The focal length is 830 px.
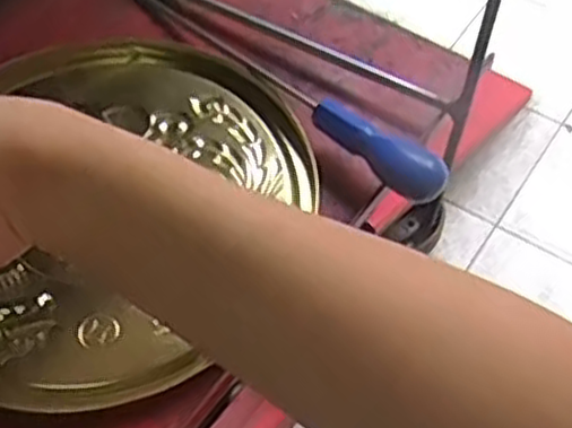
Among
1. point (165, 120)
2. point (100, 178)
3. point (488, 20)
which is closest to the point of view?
point (100, 178)

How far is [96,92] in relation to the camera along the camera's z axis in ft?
1.78

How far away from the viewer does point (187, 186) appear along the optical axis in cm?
28.6

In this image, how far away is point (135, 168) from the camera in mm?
279

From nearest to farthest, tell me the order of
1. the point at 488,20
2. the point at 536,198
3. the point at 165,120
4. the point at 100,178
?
1. the point at 100,178
2. the point at 488,20
3. the point at 165,120
4. the point at 536,198

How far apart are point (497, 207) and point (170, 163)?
77.6cm

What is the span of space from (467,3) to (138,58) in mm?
722

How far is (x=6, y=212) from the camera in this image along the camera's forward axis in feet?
0.93

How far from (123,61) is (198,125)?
0.07 meters

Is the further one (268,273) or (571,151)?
(571,151)

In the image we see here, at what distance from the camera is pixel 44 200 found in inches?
11.02

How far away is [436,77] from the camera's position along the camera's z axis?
0.53m

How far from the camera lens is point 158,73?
0.55 m

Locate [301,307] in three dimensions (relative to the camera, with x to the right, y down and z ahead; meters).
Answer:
(0.005, 0.032, 0.280)

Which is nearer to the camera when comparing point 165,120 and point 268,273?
point 268,273

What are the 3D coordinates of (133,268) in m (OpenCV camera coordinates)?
(-0.054, 0.019, 0.295)

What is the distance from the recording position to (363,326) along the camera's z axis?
280 mm

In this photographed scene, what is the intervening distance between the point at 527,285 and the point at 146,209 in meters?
0.80

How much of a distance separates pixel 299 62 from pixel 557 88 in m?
0.65

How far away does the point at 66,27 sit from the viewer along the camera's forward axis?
2.030 ft

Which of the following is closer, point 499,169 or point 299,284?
point 299,284

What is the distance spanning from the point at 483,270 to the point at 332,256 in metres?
0.74

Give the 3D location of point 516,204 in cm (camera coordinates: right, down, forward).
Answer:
(28.6, -1.1, 101.7)
